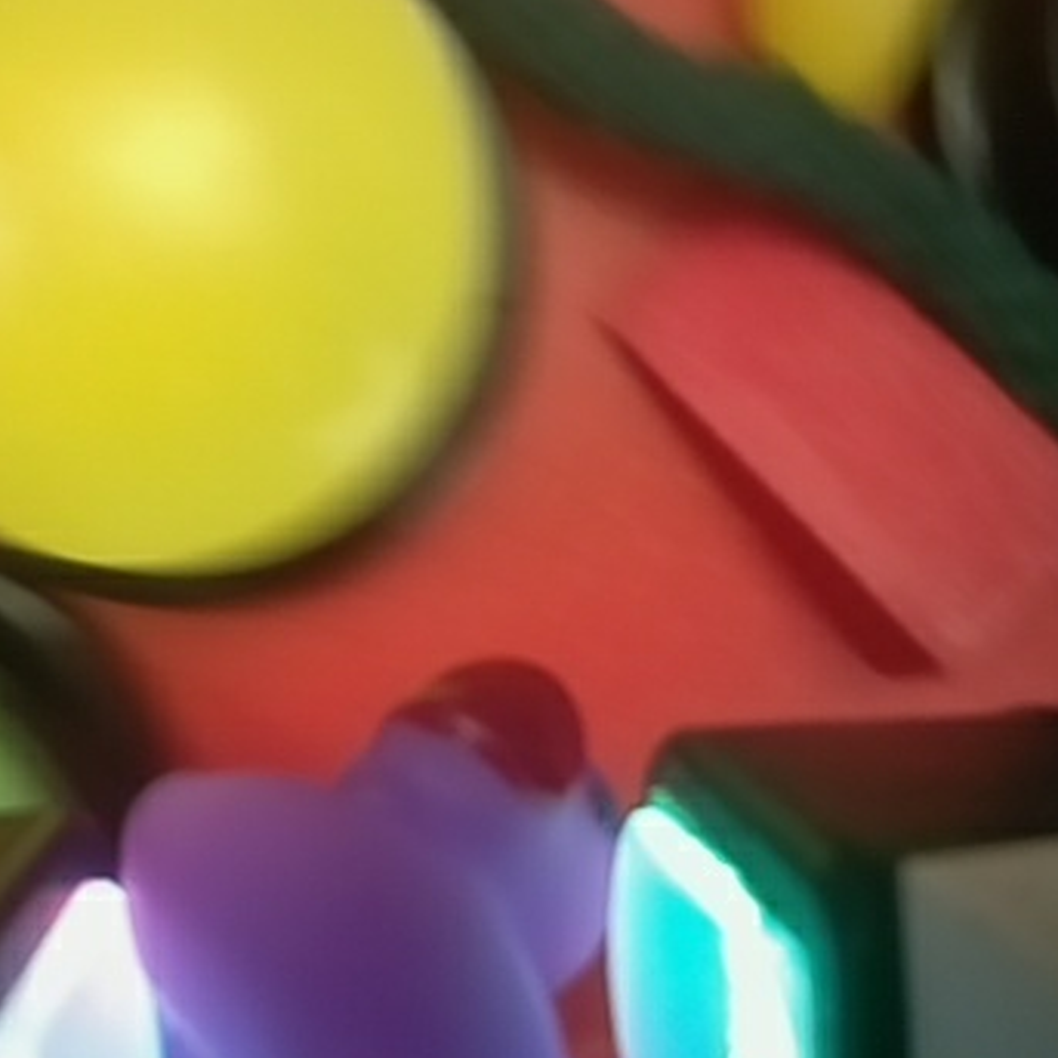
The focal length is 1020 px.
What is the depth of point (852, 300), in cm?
12.3
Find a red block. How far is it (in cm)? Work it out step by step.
Pixel: (929, 507)
Edge pixels: (668, 253), (1024, 609)
Span in the image = sqrt((1024 - 668)^2 + (609 - 253)^2) = 503 px
Physical span ≈ 6.0 cm
Distance = focal length * physical span / span in the image = 1020 * 6.0 / 503 = 12.2 cm
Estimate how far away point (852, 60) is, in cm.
11.5
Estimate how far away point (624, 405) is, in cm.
13.5
